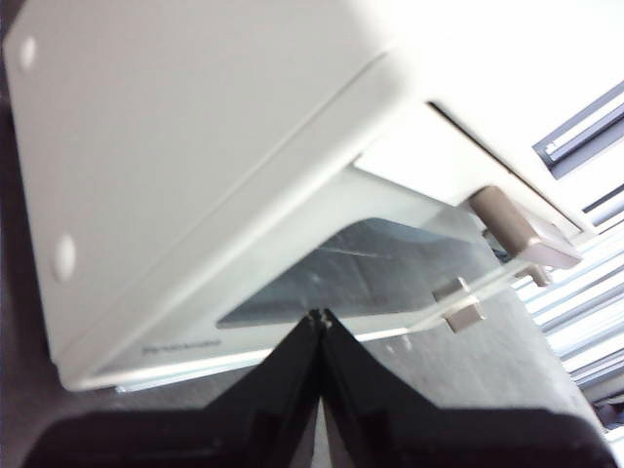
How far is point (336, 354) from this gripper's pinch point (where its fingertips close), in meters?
0.024

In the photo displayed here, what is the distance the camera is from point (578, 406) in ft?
2.669

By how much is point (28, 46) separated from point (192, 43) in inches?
5.62

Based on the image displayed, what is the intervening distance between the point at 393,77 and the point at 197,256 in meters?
0.074

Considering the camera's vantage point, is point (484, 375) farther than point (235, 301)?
Yes

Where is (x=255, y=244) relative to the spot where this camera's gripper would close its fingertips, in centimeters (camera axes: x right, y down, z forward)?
(-2.0, -2.7, 1.0)

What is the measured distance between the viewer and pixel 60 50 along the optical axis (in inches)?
7.78

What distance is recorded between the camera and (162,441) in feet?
0.173

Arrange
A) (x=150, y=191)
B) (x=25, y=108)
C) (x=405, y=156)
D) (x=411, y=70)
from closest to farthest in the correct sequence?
(x=411, y=70)
(x=405, y=156)
(x=150, y=191)
(x=25, y=108)

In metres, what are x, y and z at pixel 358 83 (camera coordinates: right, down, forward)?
(0.009, -0.034, 0.101)

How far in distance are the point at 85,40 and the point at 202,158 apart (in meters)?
0.100

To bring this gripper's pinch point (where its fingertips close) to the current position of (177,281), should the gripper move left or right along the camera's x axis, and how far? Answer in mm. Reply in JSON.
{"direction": "left", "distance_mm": 44}

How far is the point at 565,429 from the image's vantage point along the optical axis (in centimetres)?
5.3

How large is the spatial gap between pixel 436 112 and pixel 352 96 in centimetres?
2.1

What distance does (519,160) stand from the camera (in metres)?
0.155

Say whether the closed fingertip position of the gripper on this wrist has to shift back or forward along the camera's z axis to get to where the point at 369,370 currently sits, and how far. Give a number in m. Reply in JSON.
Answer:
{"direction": "back", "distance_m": 0.031}

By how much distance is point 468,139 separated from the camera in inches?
4.93

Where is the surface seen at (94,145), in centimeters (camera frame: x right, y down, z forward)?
(-8.6, -3.4, 17.1)

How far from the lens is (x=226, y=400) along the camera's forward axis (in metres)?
0.082

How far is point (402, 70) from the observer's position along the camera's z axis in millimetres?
96

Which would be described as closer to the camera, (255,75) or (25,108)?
(255,75)

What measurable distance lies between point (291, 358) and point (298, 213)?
45 mm

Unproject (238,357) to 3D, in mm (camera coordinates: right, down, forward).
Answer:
(-46, 70, 252)

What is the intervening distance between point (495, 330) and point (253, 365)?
1.795 ft

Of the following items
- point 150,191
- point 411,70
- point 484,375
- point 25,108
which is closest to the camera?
point 411,70

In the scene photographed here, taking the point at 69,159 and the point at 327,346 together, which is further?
the point at 69,159

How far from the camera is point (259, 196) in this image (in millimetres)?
118
